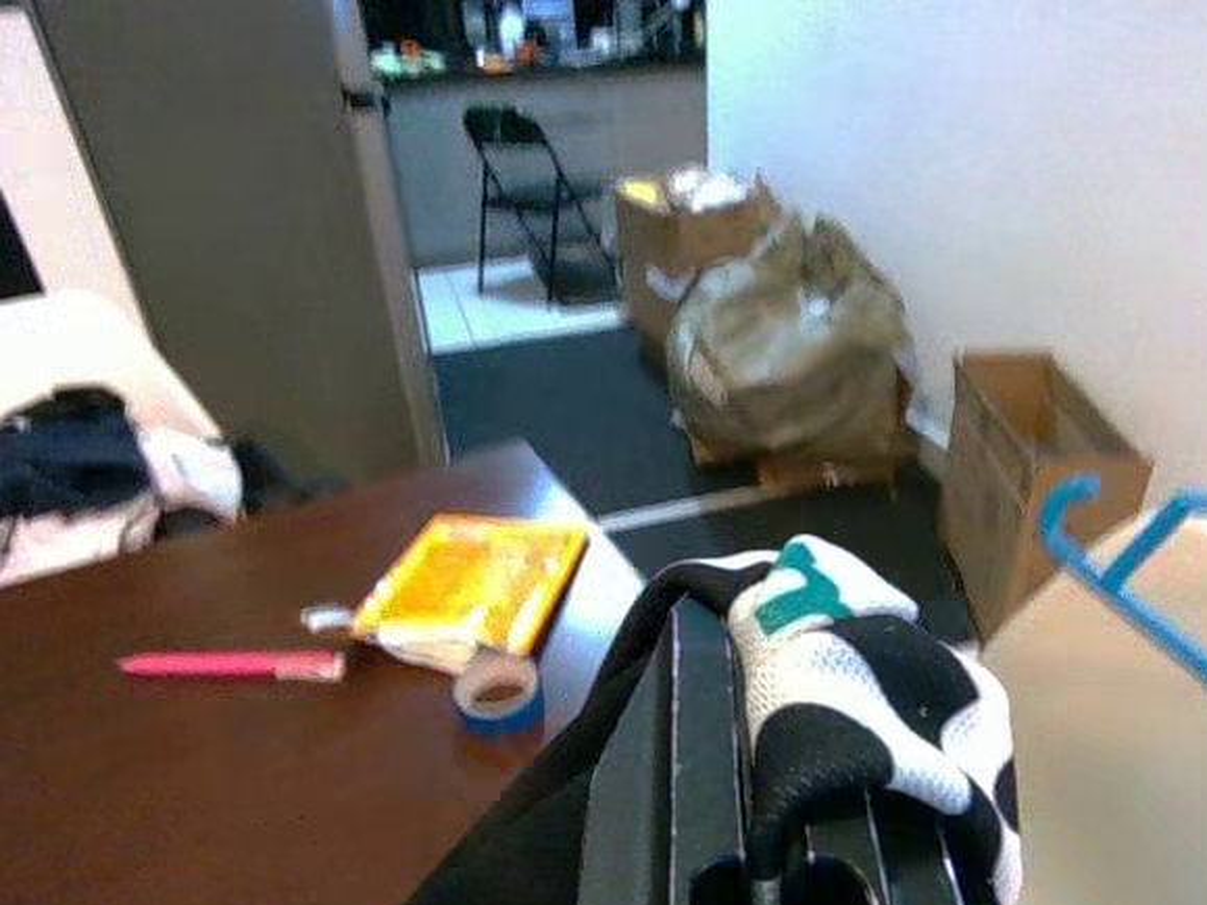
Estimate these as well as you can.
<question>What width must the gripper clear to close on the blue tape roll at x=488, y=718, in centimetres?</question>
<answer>Best guess: 4.6 cm.</answer>
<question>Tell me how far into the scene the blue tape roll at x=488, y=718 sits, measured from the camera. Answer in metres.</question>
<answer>It's 0.462 m away.</answer>
